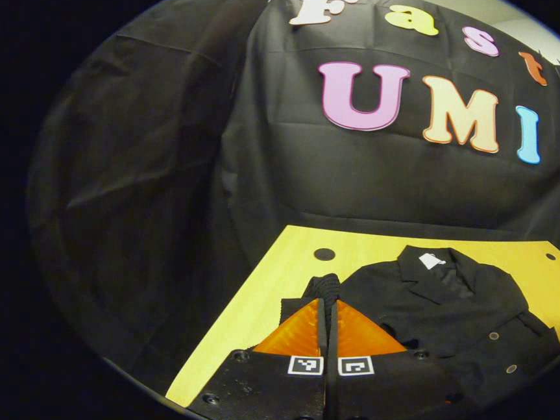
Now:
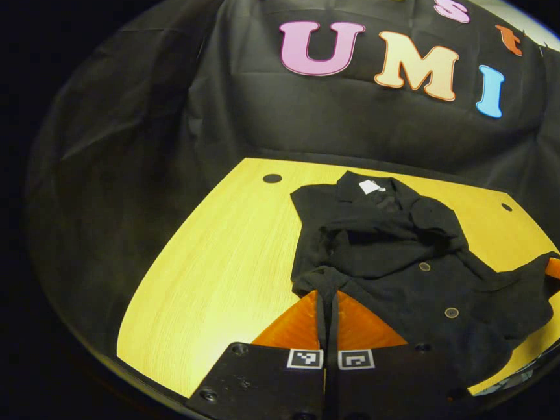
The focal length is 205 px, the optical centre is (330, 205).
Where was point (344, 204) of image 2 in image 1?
[408, 284]
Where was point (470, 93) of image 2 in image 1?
[511, 140]
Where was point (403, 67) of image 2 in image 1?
[450, 118]
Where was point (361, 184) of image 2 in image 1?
[421, 258]
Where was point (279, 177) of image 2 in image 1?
[331, 253]
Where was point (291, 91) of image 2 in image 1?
[335, 147]
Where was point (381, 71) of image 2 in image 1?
[429, 124]
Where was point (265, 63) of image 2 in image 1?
[305, 111]
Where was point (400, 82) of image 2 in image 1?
[448, 137]
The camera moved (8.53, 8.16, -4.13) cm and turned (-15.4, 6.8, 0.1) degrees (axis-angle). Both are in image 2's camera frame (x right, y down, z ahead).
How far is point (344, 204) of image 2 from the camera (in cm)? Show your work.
Same point in image 1: (408, 284)
Lens distortion: too large to triangulate
Estimated depth ≈ 44.3 cm
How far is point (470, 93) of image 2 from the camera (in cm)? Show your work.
Same point in image 1: (511, 140)
Lens distortion: too large to triangulate
Estimated depth ≈ 56.5 cm
